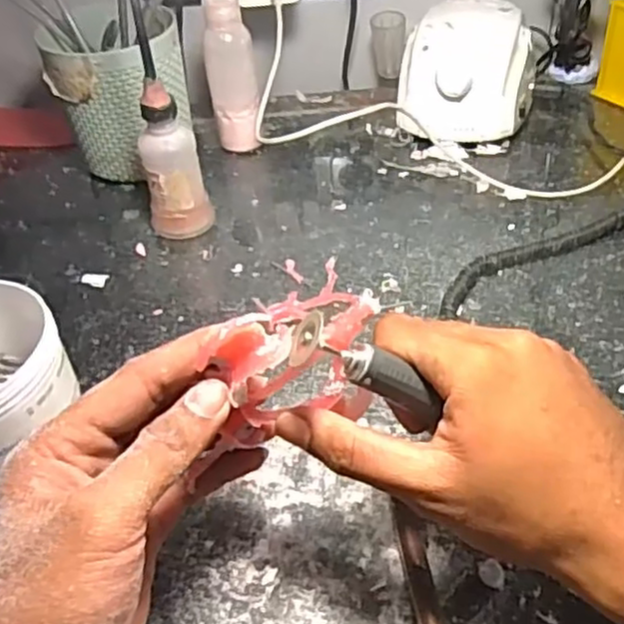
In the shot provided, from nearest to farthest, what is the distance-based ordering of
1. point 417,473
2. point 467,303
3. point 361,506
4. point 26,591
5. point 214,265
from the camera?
point 26,591 → point 417,473 → point 361,506 → point 467,303 → point 214,265

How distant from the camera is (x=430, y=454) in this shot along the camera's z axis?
0.870 ft

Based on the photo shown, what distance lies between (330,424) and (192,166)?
0.885 feet

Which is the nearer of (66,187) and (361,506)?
(361,506)

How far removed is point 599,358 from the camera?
397mm

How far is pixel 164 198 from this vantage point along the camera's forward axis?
0.487 meters

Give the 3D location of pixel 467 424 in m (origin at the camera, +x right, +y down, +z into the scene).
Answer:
(0.056, 0.041, 0.253)

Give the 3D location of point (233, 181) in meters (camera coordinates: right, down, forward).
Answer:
(-0.062, -0.103, 0.559)

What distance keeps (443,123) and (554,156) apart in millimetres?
94

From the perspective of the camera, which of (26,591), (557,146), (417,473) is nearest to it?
(26,591)

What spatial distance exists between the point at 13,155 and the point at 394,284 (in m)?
0.354

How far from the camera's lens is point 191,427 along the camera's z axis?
0.266 metres

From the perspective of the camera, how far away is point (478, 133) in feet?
1.808

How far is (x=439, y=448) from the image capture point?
26.5cm

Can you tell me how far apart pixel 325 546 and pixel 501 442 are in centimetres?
11.9

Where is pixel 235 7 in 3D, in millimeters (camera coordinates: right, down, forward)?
(-56, -224, 515)

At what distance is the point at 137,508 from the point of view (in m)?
0.240

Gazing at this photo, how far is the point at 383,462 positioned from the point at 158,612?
0.421ft

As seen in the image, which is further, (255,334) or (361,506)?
(361,506)

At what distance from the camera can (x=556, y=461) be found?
248 mm

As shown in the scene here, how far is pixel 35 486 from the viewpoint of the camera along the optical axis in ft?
0.826

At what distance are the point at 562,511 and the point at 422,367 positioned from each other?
0.232ft

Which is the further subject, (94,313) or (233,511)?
(94,313)
